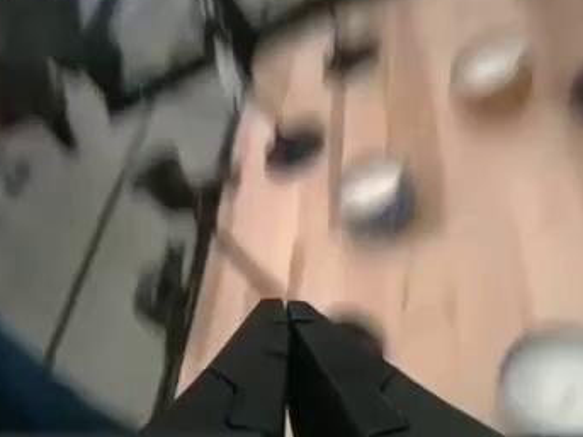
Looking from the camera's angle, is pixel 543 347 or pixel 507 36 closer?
pixel 543 347

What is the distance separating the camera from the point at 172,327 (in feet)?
1.585

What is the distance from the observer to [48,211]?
282.7cm

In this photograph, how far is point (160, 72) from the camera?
893 millimetres

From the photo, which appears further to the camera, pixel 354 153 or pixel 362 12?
pixel 362 12

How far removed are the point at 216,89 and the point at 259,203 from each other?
287mm

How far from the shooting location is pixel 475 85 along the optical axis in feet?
1.498

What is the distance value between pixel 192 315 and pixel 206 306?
0.015 meters

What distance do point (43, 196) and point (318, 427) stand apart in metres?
3.246

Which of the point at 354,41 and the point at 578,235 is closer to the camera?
the point at 578,235

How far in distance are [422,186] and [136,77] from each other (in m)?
0.598

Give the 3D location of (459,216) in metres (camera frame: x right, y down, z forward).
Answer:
(0.123, -0.001, 0.425)

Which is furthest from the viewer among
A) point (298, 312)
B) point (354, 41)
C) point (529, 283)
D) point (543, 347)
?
point (354, 41)

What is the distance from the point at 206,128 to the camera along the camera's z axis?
725 mm

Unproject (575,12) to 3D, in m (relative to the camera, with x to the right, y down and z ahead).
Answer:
(0.241, -0.176, 0.503)

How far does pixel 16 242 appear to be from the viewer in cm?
277.1

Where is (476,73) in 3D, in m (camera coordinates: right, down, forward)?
(0.148, -0.116, 0.466)

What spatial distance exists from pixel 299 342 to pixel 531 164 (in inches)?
15.08

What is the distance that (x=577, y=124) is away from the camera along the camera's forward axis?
1.396 ft

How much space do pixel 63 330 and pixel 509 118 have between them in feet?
6.480

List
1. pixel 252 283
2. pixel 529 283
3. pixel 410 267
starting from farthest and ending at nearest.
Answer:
pixel 252 283 > pixel 410 267 > pixel 529 283

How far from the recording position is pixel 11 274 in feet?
8.445

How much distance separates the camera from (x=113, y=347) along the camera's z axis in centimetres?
183.5
